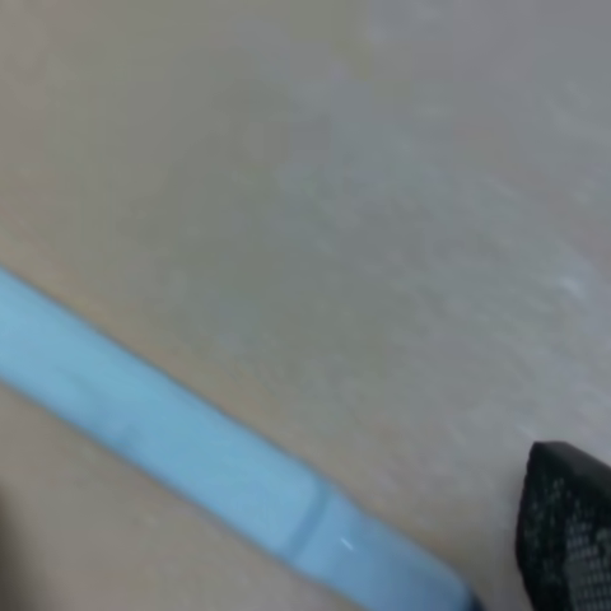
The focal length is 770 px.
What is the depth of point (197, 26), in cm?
13.8
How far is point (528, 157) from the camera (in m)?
0.146
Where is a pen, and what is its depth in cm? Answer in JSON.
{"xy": [121, 407], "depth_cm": 12.7}
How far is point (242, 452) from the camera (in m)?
0.131
